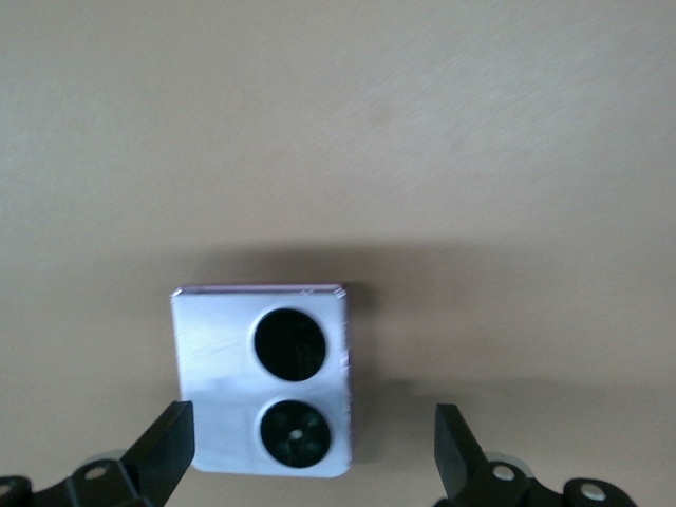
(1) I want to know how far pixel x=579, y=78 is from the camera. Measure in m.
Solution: 0.15 metres
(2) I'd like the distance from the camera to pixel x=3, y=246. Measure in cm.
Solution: 19 centimetres
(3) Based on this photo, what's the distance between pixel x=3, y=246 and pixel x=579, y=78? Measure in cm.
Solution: 26 centimetres
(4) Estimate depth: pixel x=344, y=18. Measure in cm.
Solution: 16 centimetres
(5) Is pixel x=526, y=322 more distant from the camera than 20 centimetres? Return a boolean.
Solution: false
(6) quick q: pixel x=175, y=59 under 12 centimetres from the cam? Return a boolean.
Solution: false
